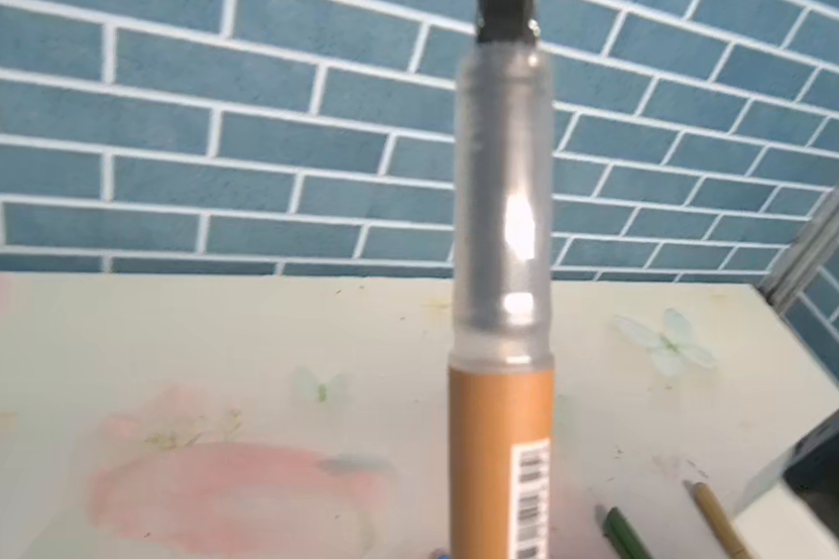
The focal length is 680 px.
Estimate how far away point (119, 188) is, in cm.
45.7
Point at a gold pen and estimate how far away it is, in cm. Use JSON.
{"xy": [499, 508], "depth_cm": 7.1}
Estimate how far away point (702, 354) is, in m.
0.706
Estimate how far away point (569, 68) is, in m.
0.532
